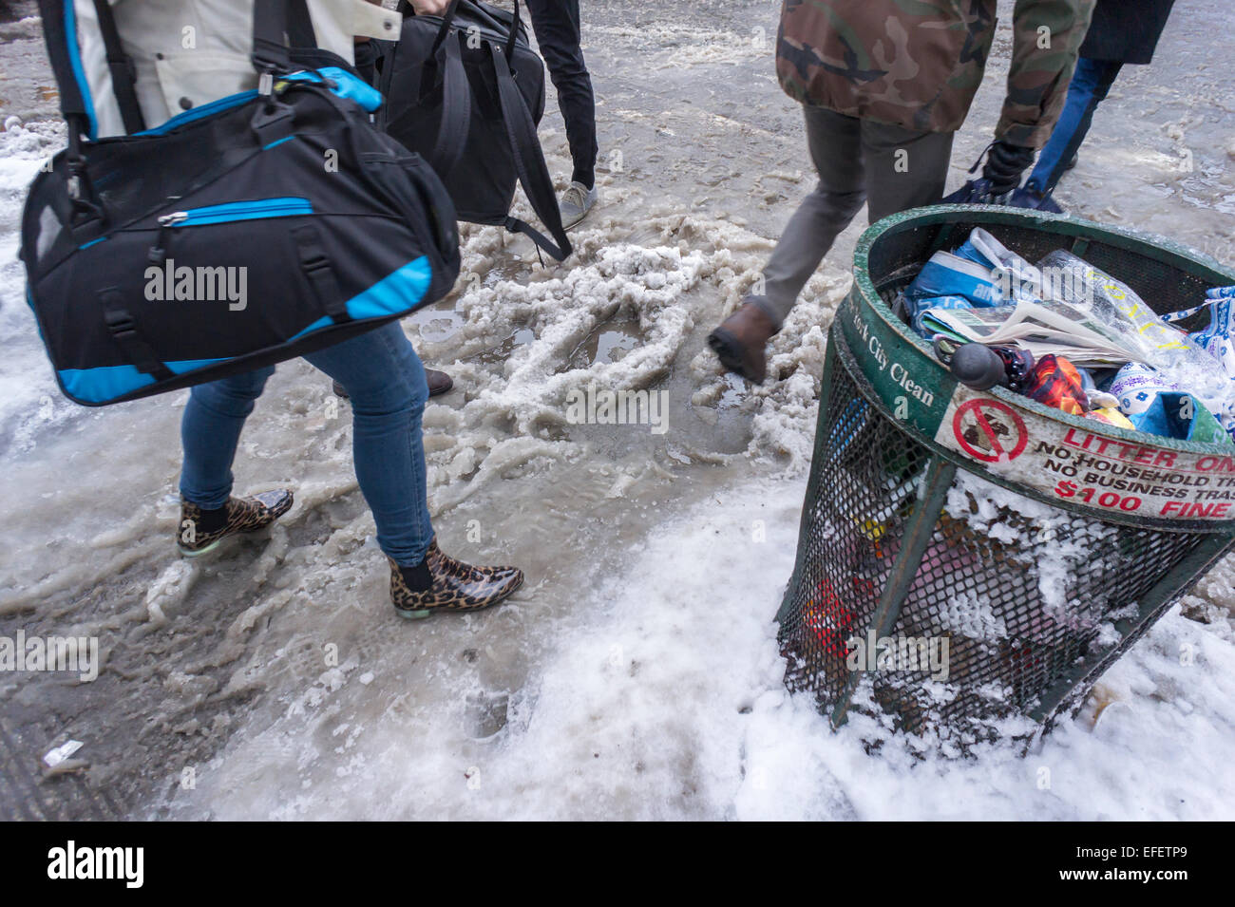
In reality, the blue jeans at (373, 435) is 40 cm wide.
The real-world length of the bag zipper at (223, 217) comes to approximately 19 cm.
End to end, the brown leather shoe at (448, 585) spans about 24 cm.
